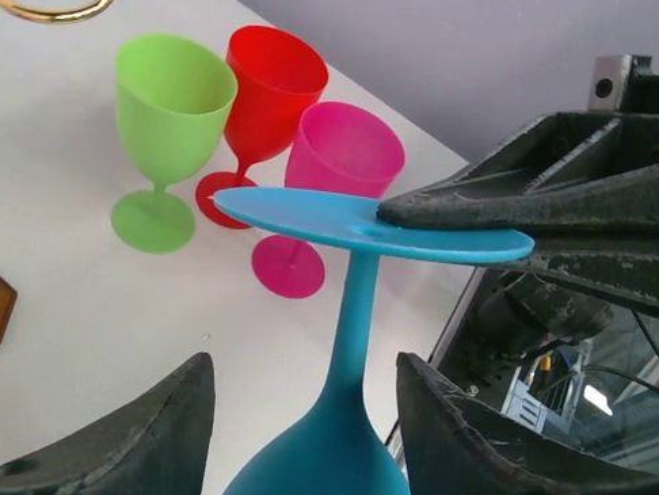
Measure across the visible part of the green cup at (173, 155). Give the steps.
Physical span ≈ 18.4 cm
Endpoints: (170, 252), (178, 36)
Apparent span = √((178 - 170)² + (252 - 36)²) = 216 px
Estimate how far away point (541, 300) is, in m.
0.449
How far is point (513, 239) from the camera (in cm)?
12.5
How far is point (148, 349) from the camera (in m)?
0.431
